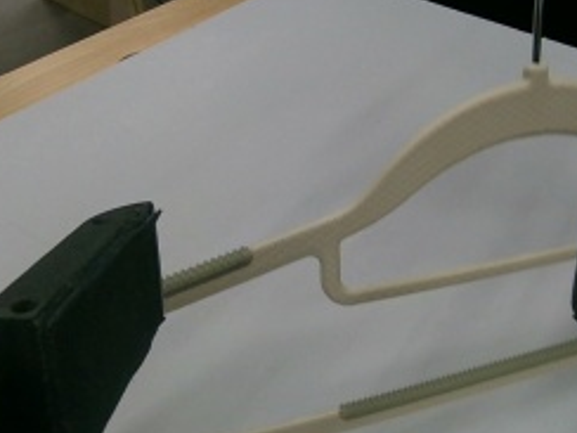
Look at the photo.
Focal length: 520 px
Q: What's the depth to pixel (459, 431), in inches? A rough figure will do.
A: Approx. 9 inches.
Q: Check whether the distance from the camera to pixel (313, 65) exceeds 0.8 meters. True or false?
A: False.
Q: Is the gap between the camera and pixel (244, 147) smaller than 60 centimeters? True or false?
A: True.
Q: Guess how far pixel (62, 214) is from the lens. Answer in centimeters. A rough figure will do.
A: Approx. 32 centimeters.
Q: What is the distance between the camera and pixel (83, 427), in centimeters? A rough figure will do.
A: Approx. 7 centimeters.
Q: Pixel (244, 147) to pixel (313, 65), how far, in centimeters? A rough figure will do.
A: Approx. 12 centimeters.
